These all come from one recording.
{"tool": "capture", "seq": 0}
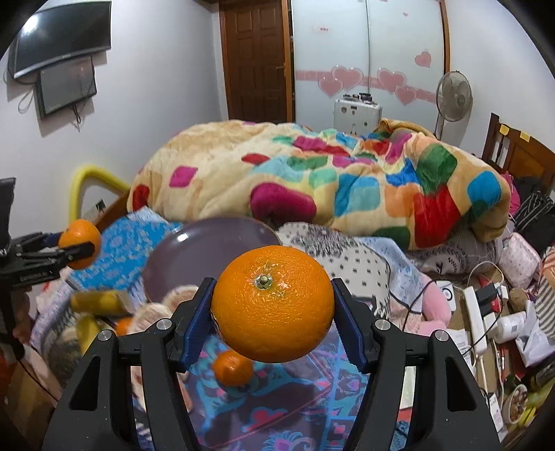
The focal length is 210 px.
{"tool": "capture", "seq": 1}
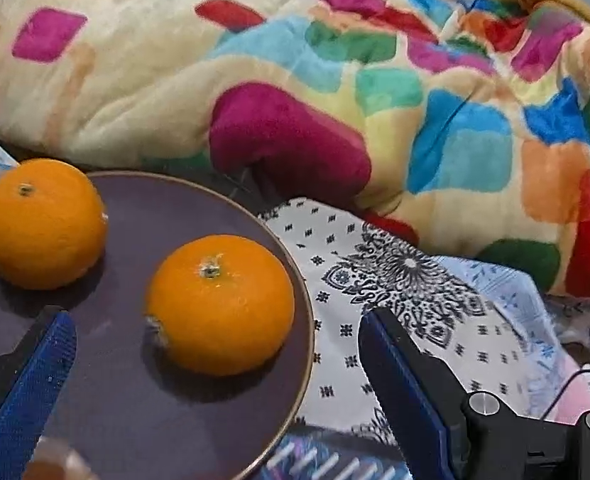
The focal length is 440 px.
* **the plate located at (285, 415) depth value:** 7 inches.
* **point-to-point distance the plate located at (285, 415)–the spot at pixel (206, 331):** 2 inches.
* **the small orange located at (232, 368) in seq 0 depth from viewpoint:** 6 inches.
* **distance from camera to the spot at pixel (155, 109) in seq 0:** 55 inches.
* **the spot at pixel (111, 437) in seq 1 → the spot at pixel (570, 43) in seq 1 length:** 29 inches.
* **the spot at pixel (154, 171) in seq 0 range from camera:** 26 inches.
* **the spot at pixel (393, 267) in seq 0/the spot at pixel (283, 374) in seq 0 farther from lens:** The spot at pixel (393, 267) in seq 0.
